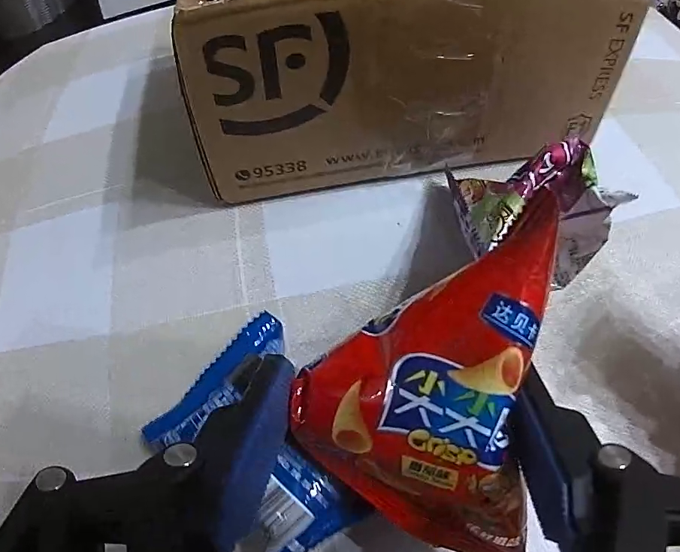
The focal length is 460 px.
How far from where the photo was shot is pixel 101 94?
303mm

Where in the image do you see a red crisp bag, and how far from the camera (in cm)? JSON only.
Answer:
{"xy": [442, 397], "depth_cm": 10.3}

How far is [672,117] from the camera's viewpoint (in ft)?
0.876

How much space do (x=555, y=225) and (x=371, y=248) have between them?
11.4 centimetres

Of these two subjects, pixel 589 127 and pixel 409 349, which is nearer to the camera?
pixel 409 349

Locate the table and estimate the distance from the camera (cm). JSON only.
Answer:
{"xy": [74, 242], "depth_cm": 22.6}

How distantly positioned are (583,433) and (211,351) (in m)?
0.150

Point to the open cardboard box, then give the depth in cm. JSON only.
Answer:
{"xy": [395, 76], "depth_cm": 18.4}

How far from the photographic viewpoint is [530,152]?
24.0cm

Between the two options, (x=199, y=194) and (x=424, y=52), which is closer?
(x=424, y=52)

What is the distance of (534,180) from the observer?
0.528ft

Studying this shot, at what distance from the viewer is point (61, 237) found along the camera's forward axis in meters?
0.228

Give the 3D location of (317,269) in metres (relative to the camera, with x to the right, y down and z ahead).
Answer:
(-0.010, -0.003, 0.210)

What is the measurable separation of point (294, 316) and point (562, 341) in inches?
4.56

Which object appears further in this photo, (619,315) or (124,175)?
(124,175)

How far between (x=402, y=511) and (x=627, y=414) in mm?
115

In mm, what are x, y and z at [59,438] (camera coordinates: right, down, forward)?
(-124, 71, 168)

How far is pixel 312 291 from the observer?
0.671 feet

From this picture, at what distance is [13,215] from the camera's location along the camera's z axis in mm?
241

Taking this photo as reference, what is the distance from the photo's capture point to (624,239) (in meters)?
0.210
